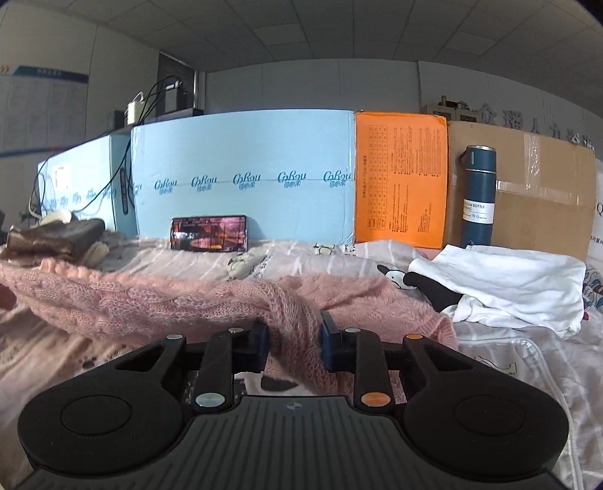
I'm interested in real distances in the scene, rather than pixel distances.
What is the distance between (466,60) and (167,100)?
4.204m

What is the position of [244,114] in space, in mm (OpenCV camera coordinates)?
(-90, -258, 486)

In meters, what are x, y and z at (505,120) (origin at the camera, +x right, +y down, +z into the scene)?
(3.245, -1.975, 3.008)

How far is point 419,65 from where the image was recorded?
3.156 metres

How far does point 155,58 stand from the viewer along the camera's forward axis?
2671 millimetres

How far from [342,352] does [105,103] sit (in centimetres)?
318.5

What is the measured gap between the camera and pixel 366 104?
3.549 metres

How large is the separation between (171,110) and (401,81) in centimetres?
398.8

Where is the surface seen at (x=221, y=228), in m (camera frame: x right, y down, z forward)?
(-0.135, -0.043, 0.529)

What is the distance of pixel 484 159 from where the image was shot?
0.397 meters

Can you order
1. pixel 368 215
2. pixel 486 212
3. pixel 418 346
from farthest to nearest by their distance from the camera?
pixel 368 215 → pixel 486 212 → pixel 418 346

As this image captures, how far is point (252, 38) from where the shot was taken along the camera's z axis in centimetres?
278.4

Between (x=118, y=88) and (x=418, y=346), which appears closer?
(x=418, y=346)

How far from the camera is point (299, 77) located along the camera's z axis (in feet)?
11.906

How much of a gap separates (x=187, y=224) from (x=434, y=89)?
13.741 feet

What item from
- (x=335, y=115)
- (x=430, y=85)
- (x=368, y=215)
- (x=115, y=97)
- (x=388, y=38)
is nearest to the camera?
(x=335, y=115)

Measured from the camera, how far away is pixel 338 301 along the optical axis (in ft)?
0.915

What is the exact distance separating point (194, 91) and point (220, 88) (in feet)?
1.400

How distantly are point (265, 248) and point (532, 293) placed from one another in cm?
44.9

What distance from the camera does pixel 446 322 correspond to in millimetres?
217

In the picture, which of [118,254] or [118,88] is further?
[118,88]

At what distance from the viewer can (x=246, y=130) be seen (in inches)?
19.48

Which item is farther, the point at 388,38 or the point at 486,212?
the point at 388,38
